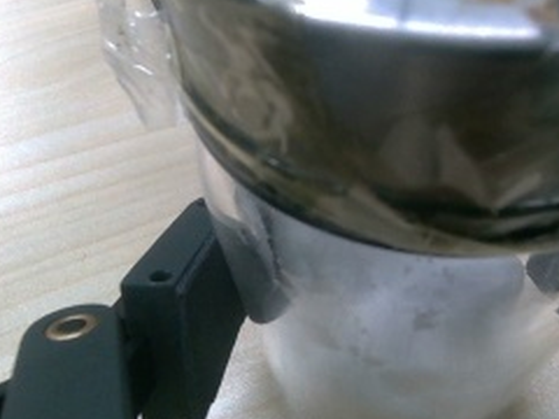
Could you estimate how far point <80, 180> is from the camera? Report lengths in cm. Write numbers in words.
eleven centimetres
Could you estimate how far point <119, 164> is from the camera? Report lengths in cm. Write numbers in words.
twelve centimetres
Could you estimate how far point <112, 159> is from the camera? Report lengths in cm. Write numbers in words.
twelve centimetres
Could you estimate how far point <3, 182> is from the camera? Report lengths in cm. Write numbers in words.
twelve centimetres
